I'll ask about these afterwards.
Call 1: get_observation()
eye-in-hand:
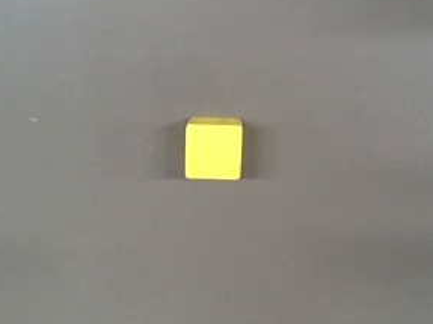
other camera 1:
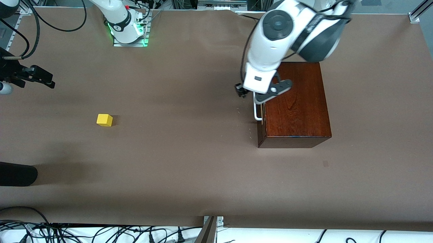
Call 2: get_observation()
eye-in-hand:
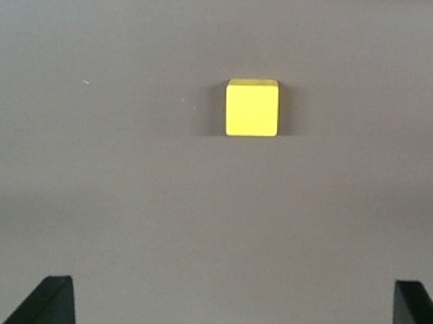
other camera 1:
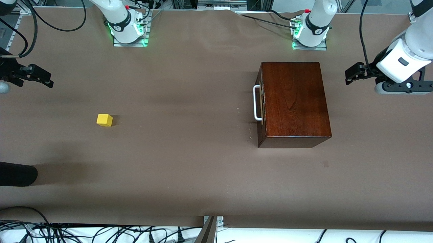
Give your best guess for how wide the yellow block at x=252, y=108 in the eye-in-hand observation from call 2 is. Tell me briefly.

It's about 0.051 m across.

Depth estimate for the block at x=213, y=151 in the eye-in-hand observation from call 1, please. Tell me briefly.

0.513 m.

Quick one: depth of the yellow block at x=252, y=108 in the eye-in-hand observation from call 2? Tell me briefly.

Roughly 0.520 m from the viewpoint.

